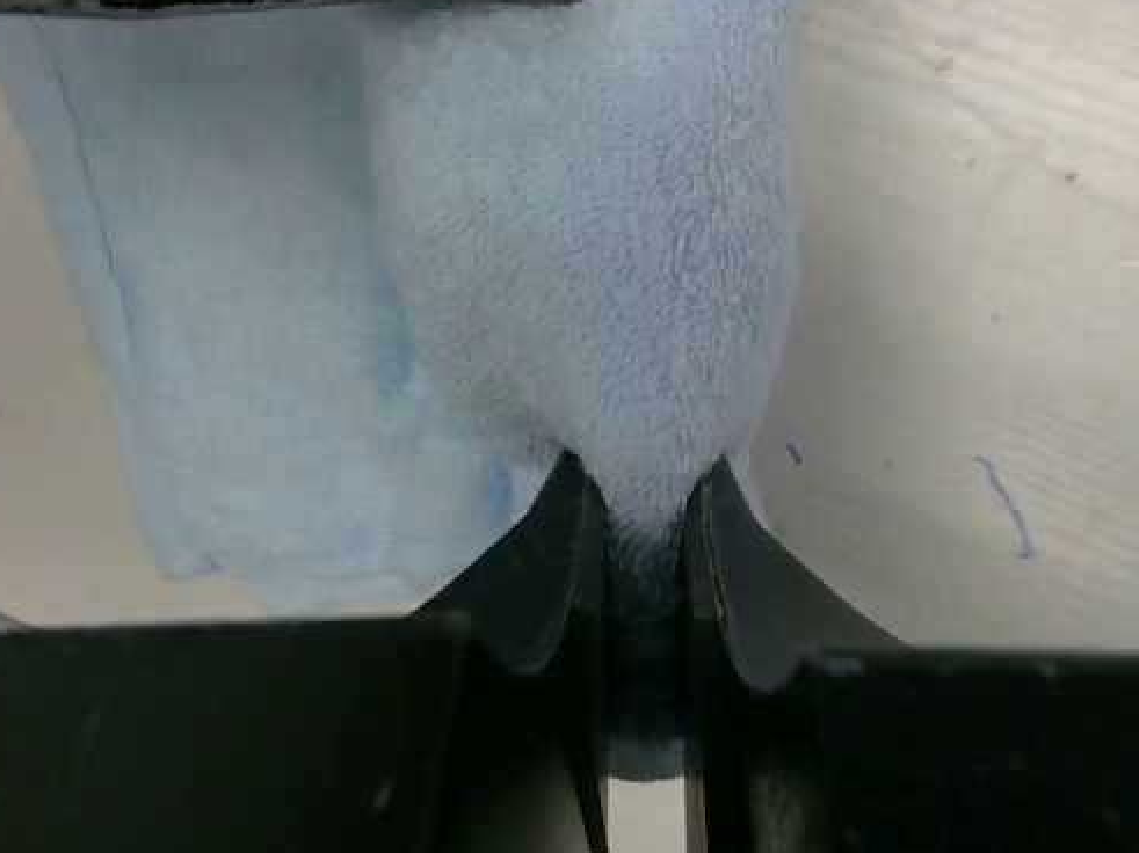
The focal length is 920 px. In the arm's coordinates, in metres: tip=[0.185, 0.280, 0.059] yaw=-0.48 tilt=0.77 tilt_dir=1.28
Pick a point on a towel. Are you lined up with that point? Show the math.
Towel: at (397, 251)
Where the gripper would land, going straight down: (689, 413)
Gap right in the image ≈ -0.041 m
Gap up in the image ≈ 0.035 m
Image right, in the arm's axes = (cos(yaw), sin(yaw)) = (cos(-0.48), sin(-0.48)) = (0.887, -0.462)
Image up, in the arm's axes = (-sin(yaw), cos(yaw)) = (0.462, 0.887)
Move = gap right × image right + gap up × image up = -0.041 × (0.887, -0.462) + 0.035 × (0.462, 0.887) = (-0.020, 0.050) m
Goal = tip + move = (0.185, 0.280) + (-0.020, 0.050) = (0.165, 0.330) m
Distance to move = √((-0.020)² + 0.050²) = 0.054 m
Lined up (within 0.02 m)? 0.054 ≥ 0.02, so no
